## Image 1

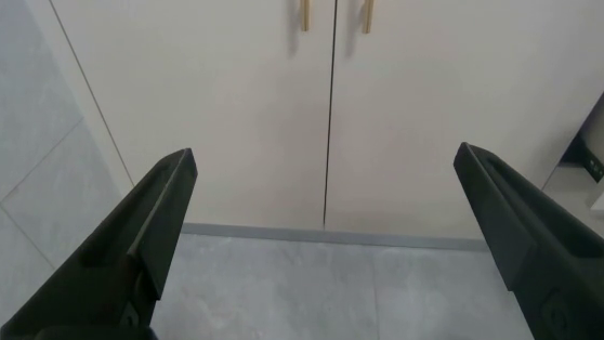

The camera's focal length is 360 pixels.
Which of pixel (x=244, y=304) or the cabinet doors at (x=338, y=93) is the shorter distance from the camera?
the cabinet doors at (x=338, y=93)
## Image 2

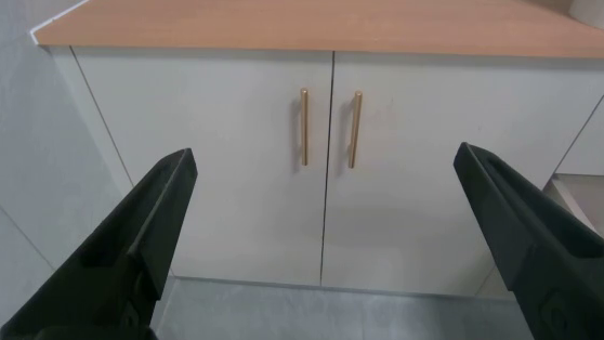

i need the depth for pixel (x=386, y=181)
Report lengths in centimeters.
That's 64.6cm.
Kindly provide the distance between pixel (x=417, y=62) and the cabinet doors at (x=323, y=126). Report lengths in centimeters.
That's roughly 17.4cm.
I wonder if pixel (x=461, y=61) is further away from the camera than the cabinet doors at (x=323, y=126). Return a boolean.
false
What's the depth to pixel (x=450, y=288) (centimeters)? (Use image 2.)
Approximately 87.4cm.
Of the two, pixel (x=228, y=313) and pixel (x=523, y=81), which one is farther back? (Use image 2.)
I think pixel (x=228, y=313).
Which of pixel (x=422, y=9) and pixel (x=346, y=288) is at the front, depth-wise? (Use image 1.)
Pixel (x=422, y=9).
